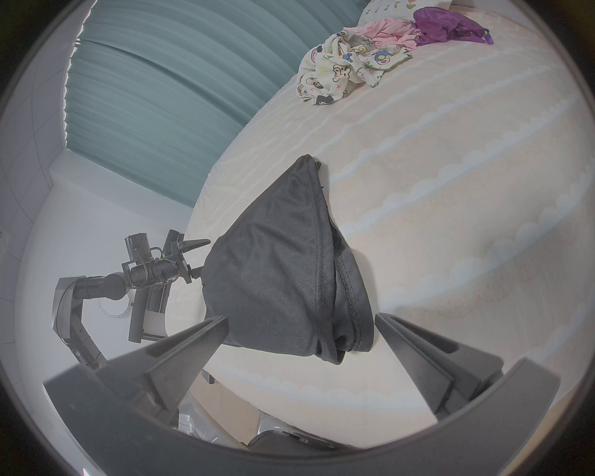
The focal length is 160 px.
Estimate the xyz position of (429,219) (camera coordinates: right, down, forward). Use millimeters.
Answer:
(105, -14, 105)

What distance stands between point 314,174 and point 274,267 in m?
0.129

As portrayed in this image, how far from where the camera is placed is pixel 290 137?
339mm

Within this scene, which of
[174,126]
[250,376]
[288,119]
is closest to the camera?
[250,376]

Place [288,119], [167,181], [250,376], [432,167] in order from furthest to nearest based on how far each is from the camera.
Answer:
1. [167,181]
2. [288,119]
3. [250,376]
4. [432,167]

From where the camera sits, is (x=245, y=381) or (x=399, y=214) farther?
(x=245, y=381)

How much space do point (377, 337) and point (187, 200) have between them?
2.812m

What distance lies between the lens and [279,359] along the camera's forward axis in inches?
6.01

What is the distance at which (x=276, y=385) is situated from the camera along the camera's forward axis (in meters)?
0.140

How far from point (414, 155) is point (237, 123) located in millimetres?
1741

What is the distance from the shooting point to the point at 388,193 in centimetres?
13.7

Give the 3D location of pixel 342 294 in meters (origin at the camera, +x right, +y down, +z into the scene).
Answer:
(0.038, 0.048, 0.129)

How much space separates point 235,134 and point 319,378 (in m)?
1.899

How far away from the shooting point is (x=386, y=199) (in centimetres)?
13.8

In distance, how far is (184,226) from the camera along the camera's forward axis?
216.8 centimetres

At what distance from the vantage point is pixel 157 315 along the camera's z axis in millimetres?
1585

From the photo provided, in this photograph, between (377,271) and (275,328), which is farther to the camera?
(275,328)

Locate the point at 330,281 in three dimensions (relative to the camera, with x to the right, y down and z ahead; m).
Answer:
(0.029, 0.038, 0.136)

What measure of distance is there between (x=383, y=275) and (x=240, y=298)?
6.97 inches

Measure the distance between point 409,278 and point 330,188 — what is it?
0.443ft

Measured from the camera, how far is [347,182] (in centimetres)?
17.8

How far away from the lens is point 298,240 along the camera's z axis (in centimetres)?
17.5

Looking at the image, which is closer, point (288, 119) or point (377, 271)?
point (377, 271)
